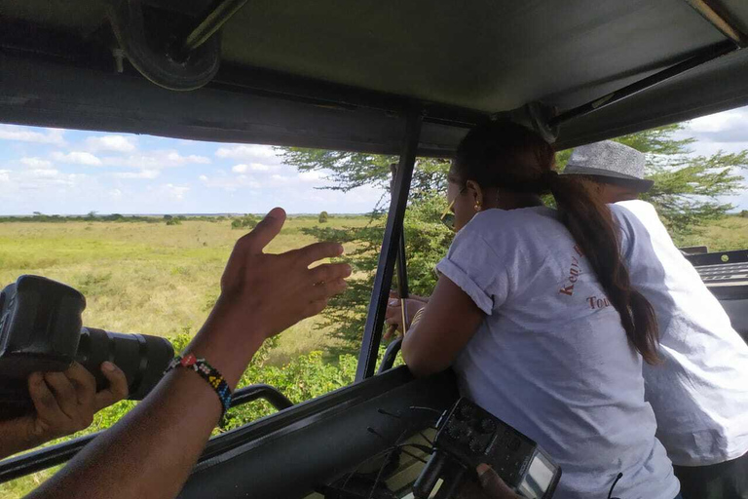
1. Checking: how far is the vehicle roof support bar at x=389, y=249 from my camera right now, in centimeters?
154 centimeters.
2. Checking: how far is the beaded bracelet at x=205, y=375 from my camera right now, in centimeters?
67 centimeters.
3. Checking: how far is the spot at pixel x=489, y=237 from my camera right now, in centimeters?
121 centimeters.
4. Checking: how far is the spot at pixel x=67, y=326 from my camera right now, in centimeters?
75 centimeters.
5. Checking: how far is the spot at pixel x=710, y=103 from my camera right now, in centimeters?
148 centimeters.
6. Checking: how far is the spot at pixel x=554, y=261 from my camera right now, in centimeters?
120 centimeters.
